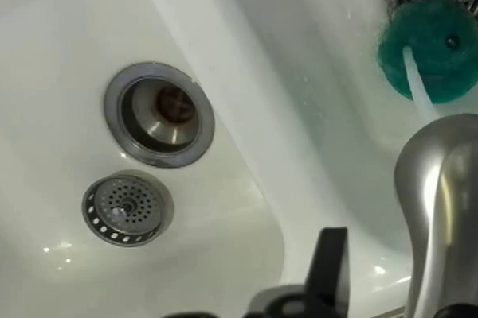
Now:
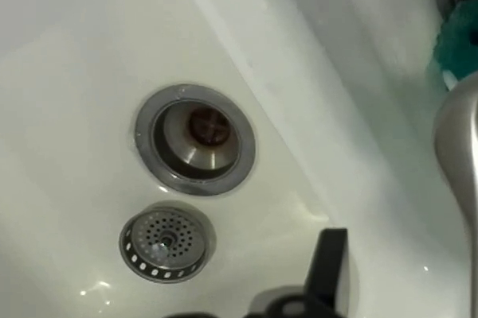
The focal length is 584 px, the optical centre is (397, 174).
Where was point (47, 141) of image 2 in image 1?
[23, 106]
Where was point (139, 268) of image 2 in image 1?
[100, 230]
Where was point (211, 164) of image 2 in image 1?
[172, 139]
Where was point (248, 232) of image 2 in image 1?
[204, 205]
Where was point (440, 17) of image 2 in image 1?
[386, 15]
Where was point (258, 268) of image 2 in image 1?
[211, 238]
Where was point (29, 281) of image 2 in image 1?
out of view
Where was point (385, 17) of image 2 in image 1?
[336, 13]
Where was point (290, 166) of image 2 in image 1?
[245, 145]
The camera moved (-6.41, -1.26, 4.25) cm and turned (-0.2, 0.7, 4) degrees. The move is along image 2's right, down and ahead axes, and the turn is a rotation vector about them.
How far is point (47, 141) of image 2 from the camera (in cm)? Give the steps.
In image 1: (23, 106)
Lens distortion: small
With the camera's turn undone = (23, 106) rotated by (0.2, -0.7, -4) degrees = (9, 130)
Disparity in x = 9 − 47 = -38 px
Pixels from centre = 9 − 397 = -388 px
Depth = (focal length × move right − pixels from centre × move ahead) ÷ disparity = (584 × (-6.41) − (-388) × 4.25) ÷ (-38) = (-3743.44 − (-1649)) ÷ (-38) = -2094.44 ÷ (-38) = 55.1 cm
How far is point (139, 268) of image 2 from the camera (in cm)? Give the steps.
In image 1: (100, 230)
Lens distortion: small
With the camera's turn undone = (100, 230) rotated by (0.2, -0.7, -4) degrees = (96, 249)
Disparity in x = 96 − 139 = -43 px
Pixels from centre = 96 − 397 = -301 px
Depth = (focal length × move right − pixels from centre × move ahead) ÷ disparity = (584 × (-6.41) − (-301) × 4.25) ÷ (-43) = (-3743.44 − (-1279.25)) ÷ (-43) = -2464.19 ÷ (-43) = 57.3 cm
